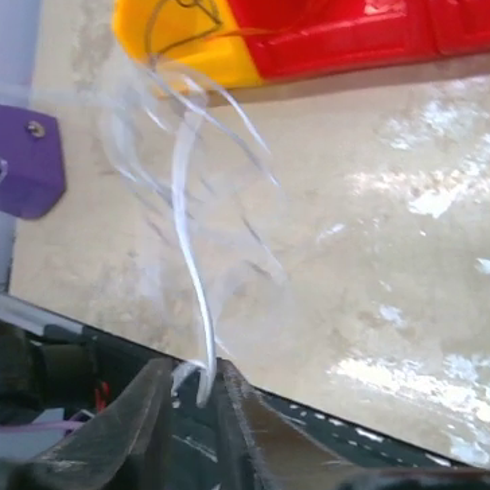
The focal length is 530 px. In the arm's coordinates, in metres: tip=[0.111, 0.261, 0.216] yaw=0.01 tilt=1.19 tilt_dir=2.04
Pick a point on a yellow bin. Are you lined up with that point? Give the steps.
Yellow bin: at (177, 18)
Where the gripper would land if lowered straight down: (474, 368)
Gap right in the image ≈ -0.200 m
Gap up in the image ≈ 0.286 m
Image right, in the arm's axes = (cos(yaw), sin(yaw)) = (cos(0.01), sin(0.01)) = (1.000, 0.010)
Image up, in the arm's axes = (-sin(yaw), cos(yaw)) = (-0.010, 1.000)
Move = gap right × image right + gap up × image up = -0.200 × (1.000, 0.010) + 0.286 × (-0.010, 1.000) = (-0.203, 0.284) m
Goal = tip + move = (0.111, 0.261) + (-0.203, 0.284) = (-0.092, 0.545) m
Distance to move = √((-0.203)² + 0.284²) = 0.349 m
Lined up (within 0.02 m)? 0.349 ≥ 0.02, so no
